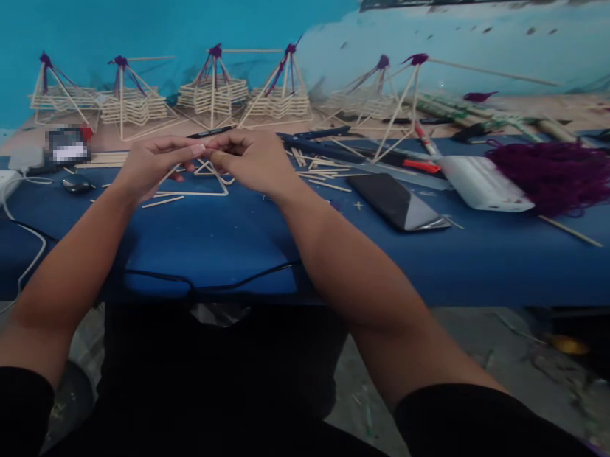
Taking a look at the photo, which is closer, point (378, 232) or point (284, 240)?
point (284, 240)

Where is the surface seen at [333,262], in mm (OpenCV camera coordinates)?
(29, 51, 324)

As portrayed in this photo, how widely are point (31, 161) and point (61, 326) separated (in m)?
0.430

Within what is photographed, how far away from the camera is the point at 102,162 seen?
0.366m

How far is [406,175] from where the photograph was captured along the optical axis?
1.882 feet

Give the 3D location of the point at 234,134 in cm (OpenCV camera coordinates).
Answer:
(-7.6, -15.4, 29.1)

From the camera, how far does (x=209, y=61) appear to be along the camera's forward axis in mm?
480

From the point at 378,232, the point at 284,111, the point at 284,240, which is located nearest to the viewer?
the point at 284,240

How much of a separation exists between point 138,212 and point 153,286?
156 mm

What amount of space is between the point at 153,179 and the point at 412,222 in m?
0.388

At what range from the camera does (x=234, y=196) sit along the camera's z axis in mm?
404

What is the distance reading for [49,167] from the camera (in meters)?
0.307

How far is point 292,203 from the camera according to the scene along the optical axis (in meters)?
0.309

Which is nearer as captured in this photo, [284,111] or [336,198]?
[336,198]

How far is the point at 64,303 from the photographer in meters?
0.183

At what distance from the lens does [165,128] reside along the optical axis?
49.3cm

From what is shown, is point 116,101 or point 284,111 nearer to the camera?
point 116,101

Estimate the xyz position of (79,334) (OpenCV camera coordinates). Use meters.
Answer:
(-0.861, 0.610, 0.712)

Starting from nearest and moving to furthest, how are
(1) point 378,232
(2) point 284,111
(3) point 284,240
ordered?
1. (3) point 284,240
2. (1) point 378,232
3. (2) point 284,111

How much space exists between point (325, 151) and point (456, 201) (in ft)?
0.767

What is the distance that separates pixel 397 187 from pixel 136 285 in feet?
1.626

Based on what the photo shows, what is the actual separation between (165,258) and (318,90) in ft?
2.480

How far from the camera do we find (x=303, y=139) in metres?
0.555
